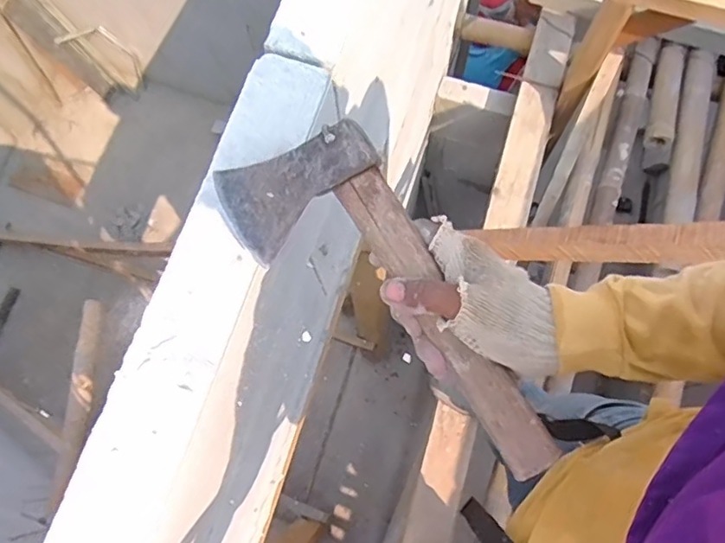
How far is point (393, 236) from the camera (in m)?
0.408
